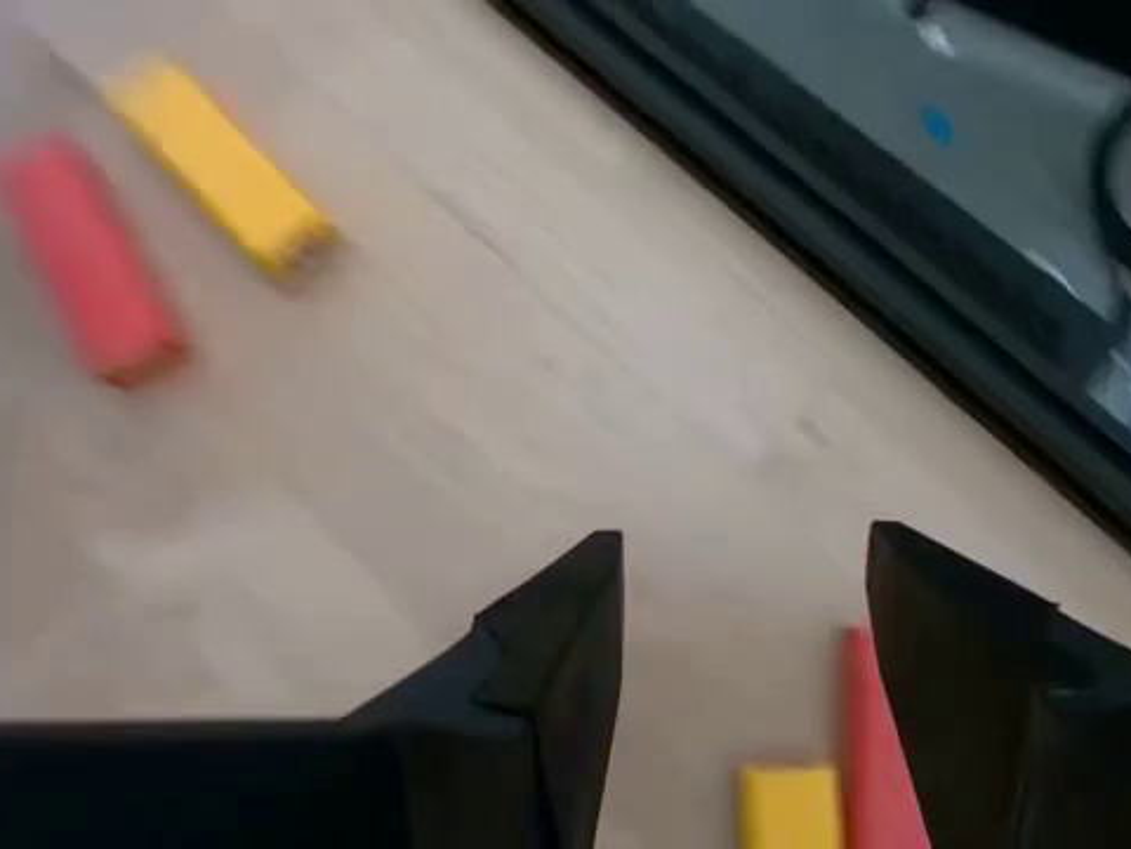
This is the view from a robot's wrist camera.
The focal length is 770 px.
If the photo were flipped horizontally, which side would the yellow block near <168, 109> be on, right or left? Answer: right
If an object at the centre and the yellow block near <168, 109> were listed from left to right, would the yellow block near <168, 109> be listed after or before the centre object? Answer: before
